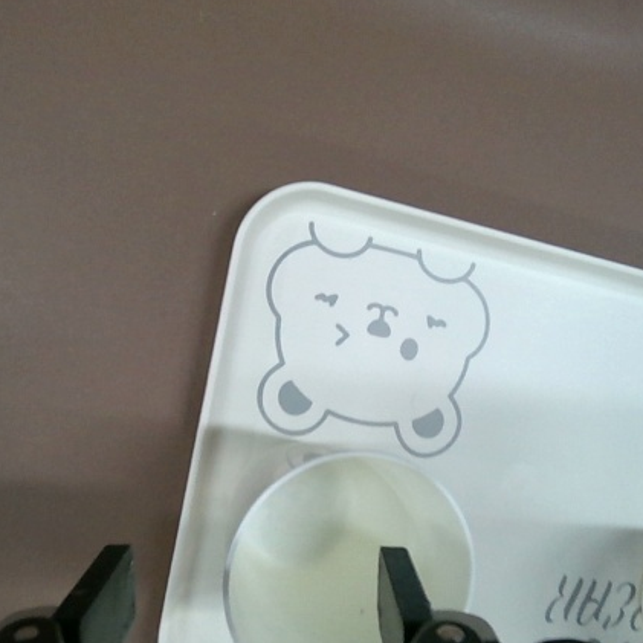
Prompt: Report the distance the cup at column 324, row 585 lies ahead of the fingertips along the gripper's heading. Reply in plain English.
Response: Something like 7.6 cm.

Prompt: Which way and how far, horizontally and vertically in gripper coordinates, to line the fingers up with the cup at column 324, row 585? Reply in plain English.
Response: You'd move 2.4 cm right and 3.4 cm down.

